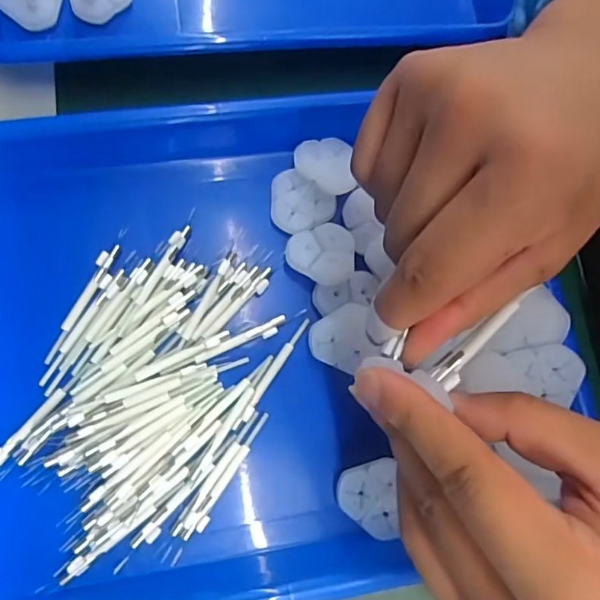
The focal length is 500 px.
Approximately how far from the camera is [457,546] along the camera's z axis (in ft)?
0.554

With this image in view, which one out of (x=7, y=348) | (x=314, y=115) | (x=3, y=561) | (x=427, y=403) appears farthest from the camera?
(x=314, y=115)

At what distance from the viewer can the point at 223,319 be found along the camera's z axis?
263 millimetres

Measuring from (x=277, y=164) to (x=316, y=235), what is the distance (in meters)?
0.053

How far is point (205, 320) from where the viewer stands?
0.260 metres

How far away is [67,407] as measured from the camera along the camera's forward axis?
228mm

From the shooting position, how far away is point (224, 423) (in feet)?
0.816

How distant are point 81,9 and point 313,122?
0.496 feet

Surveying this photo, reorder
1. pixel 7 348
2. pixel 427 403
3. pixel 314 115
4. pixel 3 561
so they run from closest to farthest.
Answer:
pixel 427 403, pixel 3 561, pixel 7 348, pixel 314 115

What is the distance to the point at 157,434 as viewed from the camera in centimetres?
23.5

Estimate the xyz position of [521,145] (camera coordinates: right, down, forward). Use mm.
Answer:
(62, -44, 153)

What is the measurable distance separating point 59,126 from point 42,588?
22.4 centimetres

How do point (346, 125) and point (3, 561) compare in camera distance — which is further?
point (346, 125)

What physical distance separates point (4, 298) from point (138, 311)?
3.18 inches

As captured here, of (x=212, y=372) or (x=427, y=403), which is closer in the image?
(x=427, y=403)

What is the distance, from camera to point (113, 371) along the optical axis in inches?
9.44

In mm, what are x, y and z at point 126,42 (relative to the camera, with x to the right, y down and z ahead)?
(-95, -141, 268)

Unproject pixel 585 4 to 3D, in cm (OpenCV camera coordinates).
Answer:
(11.1, -11.6, 21.5)

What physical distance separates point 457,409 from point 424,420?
0.025 metres

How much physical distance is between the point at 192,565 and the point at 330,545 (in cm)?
6.8

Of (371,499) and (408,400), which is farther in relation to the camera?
(371,499)

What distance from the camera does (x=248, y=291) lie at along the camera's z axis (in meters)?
0.268

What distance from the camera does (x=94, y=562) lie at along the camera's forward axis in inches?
8.82
